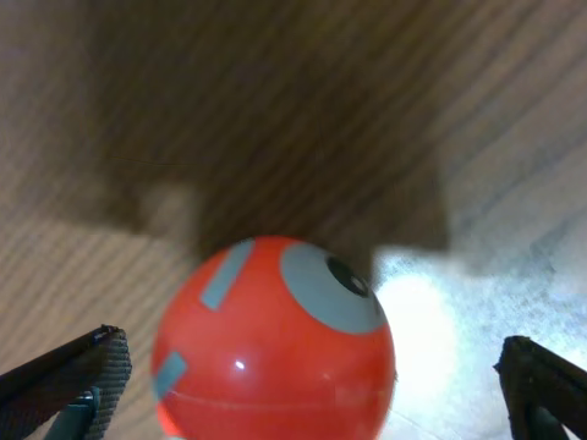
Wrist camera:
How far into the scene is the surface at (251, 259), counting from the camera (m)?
0.089 meters
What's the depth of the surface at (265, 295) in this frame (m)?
0.081 meters
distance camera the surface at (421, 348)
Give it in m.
0.125 meters
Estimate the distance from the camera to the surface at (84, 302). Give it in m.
0.141 meters
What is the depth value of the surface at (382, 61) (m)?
0.102 meters
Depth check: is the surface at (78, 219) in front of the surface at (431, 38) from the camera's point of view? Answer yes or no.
no
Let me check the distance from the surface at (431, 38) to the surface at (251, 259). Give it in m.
0.071 meters
